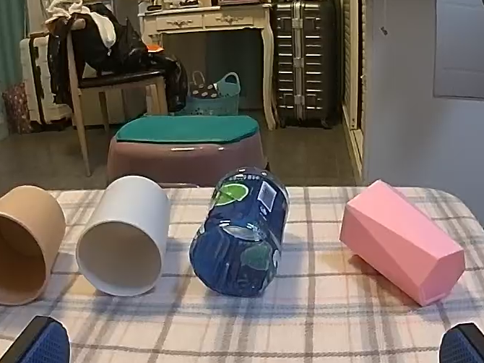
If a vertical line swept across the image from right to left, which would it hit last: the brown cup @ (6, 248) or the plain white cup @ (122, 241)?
the brown cup
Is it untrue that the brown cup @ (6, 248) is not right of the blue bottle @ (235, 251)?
no
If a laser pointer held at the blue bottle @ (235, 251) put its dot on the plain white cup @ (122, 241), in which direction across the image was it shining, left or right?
left
